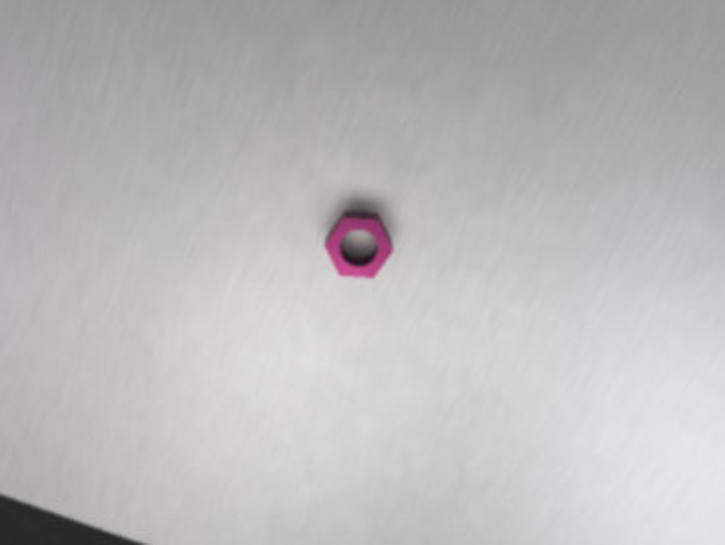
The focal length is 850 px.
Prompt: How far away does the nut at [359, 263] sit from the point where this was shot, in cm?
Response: 37.0 cm

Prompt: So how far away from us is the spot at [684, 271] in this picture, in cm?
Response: 37.9 cm

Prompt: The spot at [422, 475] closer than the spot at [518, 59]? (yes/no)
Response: no

